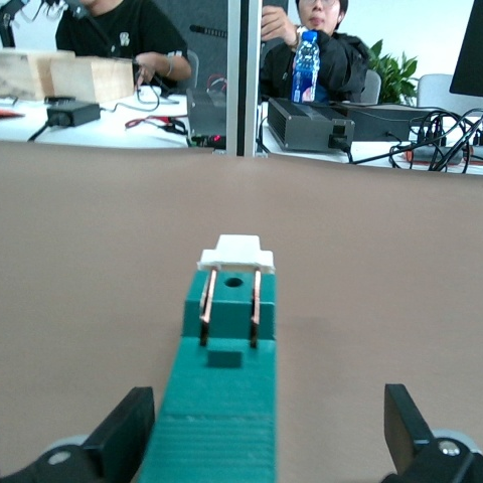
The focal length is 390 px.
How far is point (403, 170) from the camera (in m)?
0.59
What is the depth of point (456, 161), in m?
0.67
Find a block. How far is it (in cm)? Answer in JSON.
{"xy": [95, 79], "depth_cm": 89.2}
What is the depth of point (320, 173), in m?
0.53
